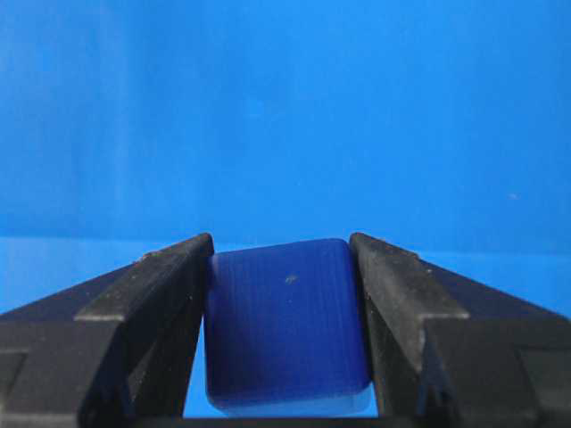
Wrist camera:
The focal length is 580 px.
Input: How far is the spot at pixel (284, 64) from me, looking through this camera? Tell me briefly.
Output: The spot at pixel (284, 64) sits 38.5 centimeters from the camera.
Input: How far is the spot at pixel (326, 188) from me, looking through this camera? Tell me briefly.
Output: The spot at pixel (326, 188) sits 37.9 centimeters from the camera.
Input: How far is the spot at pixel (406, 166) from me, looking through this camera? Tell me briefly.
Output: The spot at pixel (406, 166) sits 38.4 centimeters from the camera.
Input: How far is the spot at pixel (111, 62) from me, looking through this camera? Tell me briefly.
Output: The spot at pixel (111, 62) sits 37.6 centimeters from the camera.
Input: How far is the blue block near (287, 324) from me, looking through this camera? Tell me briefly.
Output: The blue block near (287, 324) sits 12.4 centimeters from the camera.
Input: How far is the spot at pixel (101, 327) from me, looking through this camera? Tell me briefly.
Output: The spot at pixel (101, 327) sits 8.6 centimeters from the camera.
